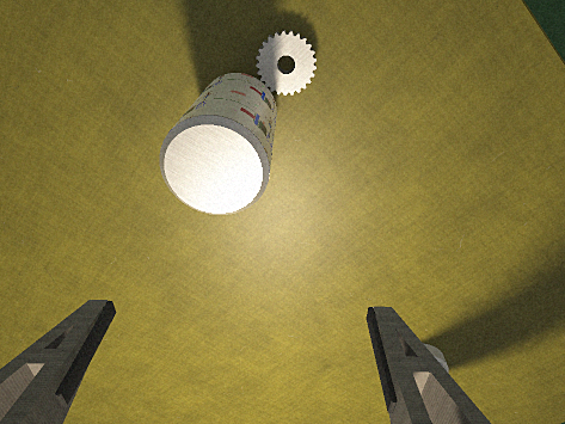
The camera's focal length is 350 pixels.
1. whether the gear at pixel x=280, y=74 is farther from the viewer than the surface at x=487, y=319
Nope
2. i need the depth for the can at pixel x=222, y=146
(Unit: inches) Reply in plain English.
The distance between the lens and the can at pixel x=222, y=146 is 7.9 inches.
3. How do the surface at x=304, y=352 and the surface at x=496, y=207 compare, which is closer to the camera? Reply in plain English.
In the comparison between the surface at x=304, y=352 and the surface at x=496, y=207, the closer to the camera is the surface at x=496, y=207.
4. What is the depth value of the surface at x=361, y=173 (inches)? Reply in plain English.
From the viewpoint of this photo, the surface at x=361, y=173 is 13.5 inches away.
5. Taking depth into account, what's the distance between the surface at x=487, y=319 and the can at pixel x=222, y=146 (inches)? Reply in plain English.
From the surface at x=487, y=319 to the can at pixel x=222, y=146 it is 16.6 inches.
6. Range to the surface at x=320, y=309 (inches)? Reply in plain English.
In this image, the depth of the surface at x=320, y=309 is roughly 17.6 inches.
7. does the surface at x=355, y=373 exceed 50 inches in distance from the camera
Nope
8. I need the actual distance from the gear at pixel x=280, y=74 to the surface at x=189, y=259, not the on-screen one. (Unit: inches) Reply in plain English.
As the crow flies, the gear at pixel x=280, y=74 to the surface at x=189, y=259 is 9.1 inches.
